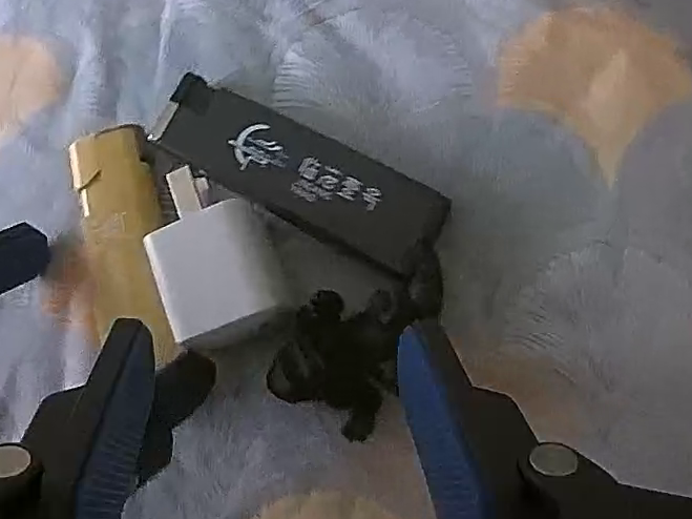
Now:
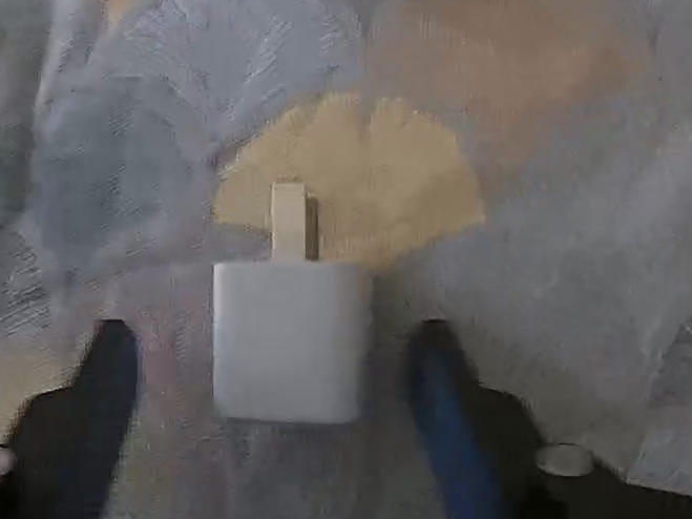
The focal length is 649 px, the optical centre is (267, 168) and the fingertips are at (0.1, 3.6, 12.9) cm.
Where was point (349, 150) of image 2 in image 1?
out of view
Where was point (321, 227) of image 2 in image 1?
out of view
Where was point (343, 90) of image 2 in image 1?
[328, 489]
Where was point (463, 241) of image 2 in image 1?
out of view
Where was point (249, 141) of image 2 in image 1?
out of view
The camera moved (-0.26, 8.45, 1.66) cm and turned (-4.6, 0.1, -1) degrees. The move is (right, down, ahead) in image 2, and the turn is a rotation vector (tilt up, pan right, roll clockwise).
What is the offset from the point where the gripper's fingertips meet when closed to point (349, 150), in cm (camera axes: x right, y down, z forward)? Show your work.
In image 1: out of view, so can't triangulate
Depth ~ 13.5 cm
Right of the camera = (x - centre x) * depth / focal length = (349 - 267) * 13.5 / 649 = 1.7 cm
Down from the camera = (y - centre y) * depth / focal length = (150 - 168) * 13.5 / 649 = -0.4 cm
From the fingertips = (right, down, depth) - fingertips = (1.7, -0.4, 13.5) - (0.1, 3.6, 12.9) = (1.6, -4.0, 0.6) cm
If I closed now, would that point be between the fingertips? no
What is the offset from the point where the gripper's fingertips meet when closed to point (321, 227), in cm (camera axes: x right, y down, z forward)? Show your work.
In image 1: out of view, so can't triangulate
Depth ~ 13.4 cm
Right of the camera = (x - centre x) * depth / focal length = (321 - 267) * 13.4 / 649 = 1.1 cm
Down from the camera = (y - centre y) * depth / focal length = (227 - 168) * 13.4 / 649 = 1.2 cm
From the fingertips = (right, down, depth) - fingertips = (1.1, 1.2, 13.4) - (0.1, 3.6, 12.9) = (1.0, -2.4, 0.5) cm
If I closed now, would that point be between the fingertips? no
